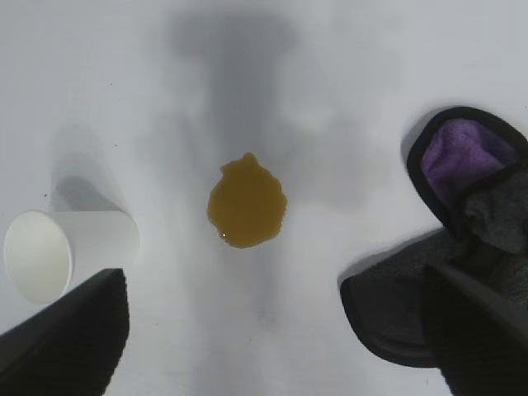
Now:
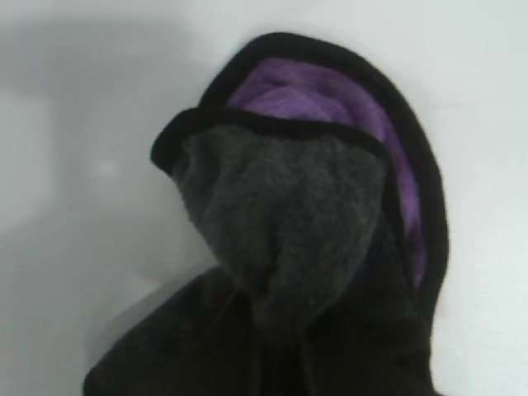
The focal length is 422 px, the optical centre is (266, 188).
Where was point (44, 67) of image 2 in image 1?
[254, 42]
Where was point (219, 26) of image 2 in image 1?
[347, 19]
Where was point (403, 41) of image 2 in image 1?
[451, 28]
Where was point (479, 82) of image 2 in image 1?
[494, 52]
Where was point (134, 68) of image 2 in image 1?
[300, 43]
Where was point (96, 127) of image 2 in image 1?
[277, 74]
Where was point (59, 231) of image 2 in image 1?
[254, 128]
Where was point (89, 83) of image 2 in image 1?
[276, 51]
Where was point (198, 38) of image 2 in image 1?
[336, 26]
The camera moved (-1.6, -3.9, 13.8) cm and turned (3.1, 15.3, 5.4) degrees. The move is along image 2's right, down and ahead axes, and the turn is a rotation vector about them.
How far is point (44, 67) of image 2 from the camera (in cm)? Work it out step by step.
Match in image 1: (254, 42)
Lens distortion: small
Corrected for the turn = (254, 42) rotated by (-3.1, -15.3, -5.4) degrees = (126, 68)
Parallax in x = 126 − 44 = 82 px
Pixels from centre = 126 − 266 = -140 px
Depth = (focal length × move right − pixels from centre × move ahead) / parallax = (422 × (-1.6) − (-140) × 13.8) / 82 = (-675.2 − (-1932)) / 82 = 1256.8 / 82 = 15.3 cm
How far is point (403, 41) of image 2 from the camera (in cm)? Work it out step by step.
Match in image 1: (451, 28)
Lens distortion: small
Corrected for the turn = (451, 28) rotated by (-3.1, -15.3, -5.4) degrees = (313, 54)
Parallax in x = 313 − 403 = -90 px
Pixels from centre = 313 − 266 = 47 px
Depth = (focal length × move right − pixels from centre × move ahead) / parallax = (422 × (-1.6) − 47 × 13.8) / (-90) = (-675.2 − 648.6) / (-90) = -1323.8 / (-90) = 14.7 cm
